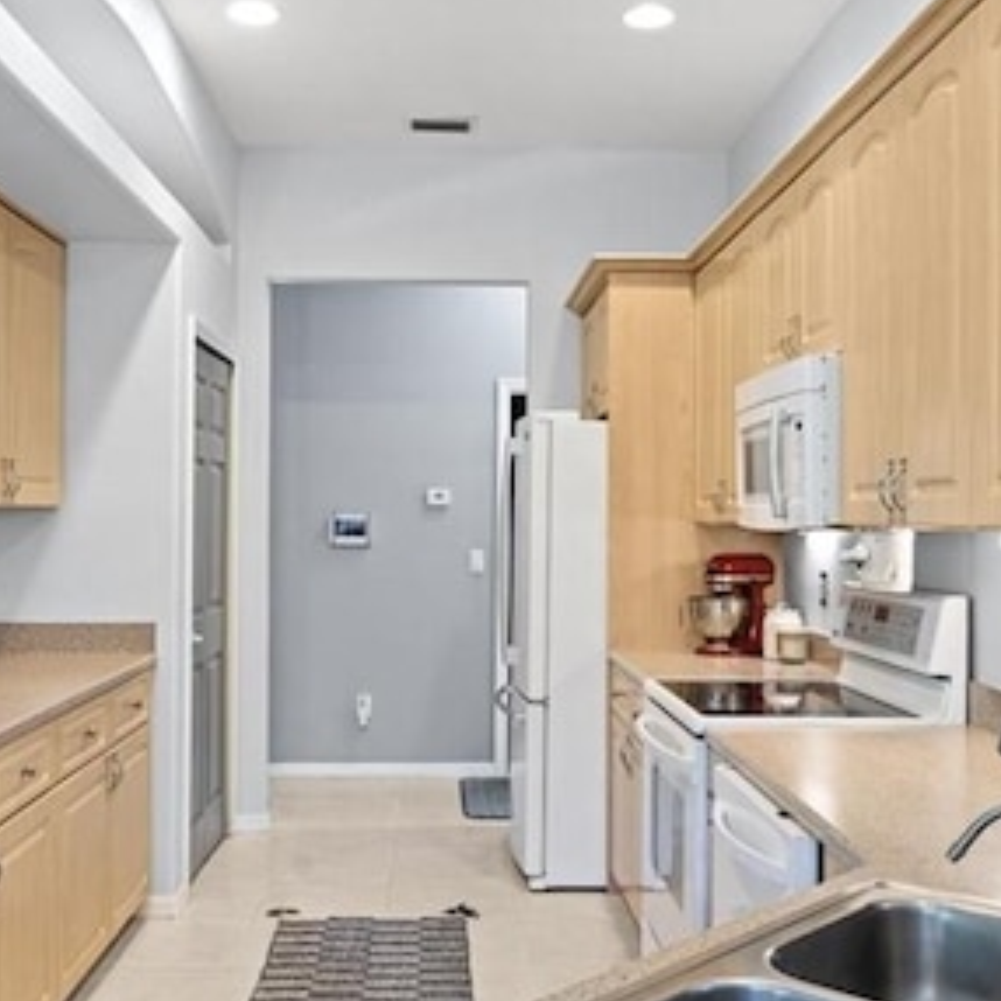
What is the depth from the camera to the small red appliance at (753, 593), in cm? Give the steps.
Edge pixels: (741, 551), (741, 655)
True size parallel to the image plane ~ 37.9 cm
Apparent size = 655 - 551 = 104 px
Focal length ~ 1260 px
Distance from the camera = focal length * true size / apparent size = 1260 * 37.9 / 104 = 459.2 cm
